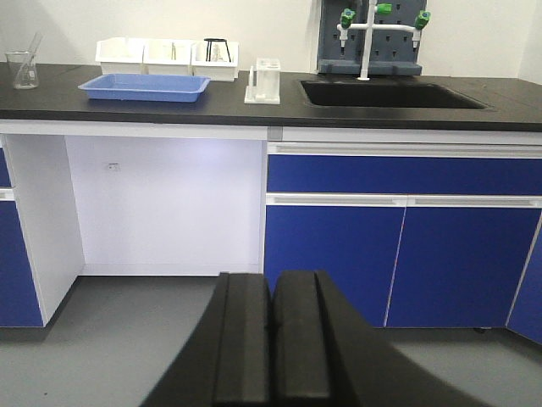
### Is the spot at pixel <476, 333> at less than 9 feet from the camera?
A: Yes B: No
A

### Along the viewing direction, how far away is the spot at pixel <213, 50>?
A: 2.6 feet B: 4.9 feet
B

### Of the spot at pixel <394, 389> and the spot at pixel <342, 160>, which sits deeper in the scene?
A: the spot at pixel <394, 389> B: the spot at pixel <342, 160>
B

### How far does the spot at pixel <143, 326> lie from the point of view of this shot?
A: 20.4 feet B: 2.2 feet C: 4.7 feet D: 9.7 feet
C

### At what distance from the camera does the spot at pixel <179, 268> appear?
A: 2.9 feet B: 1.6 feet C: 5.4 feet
C

